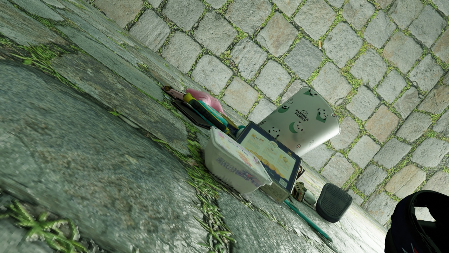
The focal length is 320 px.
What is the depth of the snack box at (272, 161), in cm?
82.9
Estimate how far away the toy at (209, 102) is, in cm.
136.1
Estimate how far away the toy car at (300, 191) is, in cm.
101.3
